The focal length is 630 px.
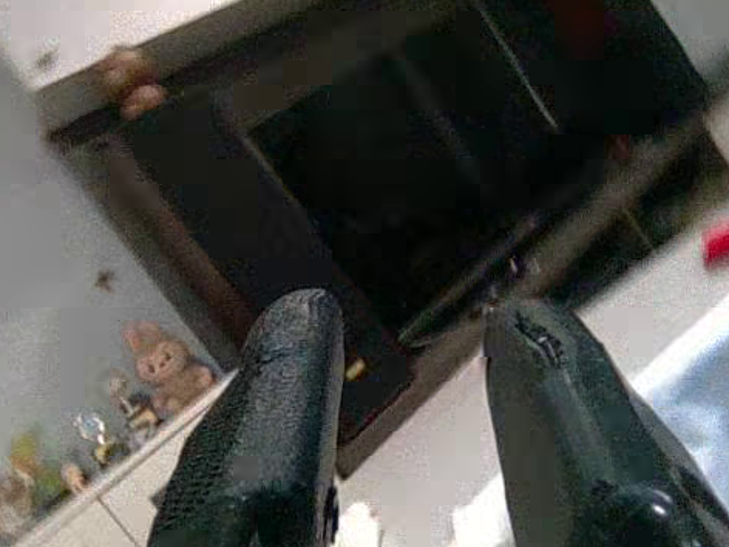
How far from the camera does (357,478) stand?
0.86 m

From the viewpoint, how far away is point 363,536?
0.66 m

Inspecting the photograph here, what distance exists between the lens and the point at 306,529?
0.197ft

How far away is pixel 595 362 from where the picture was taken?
0.07m

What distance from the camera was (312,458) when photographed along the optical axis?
0.06 m

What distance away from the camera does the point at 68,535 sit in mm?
1074

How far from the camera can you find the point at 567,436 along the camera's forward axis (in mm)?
66

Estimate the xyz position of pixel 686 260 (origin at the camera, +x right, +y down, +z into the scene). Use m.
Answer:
(0.418, -0.017, 0.813)

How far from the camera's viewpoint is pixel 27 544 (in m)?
1.05

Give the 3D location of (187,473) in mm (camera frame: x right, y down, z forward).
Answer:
(-17, 20, 61)

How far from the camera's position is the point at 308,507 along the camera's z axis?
0.193 feet
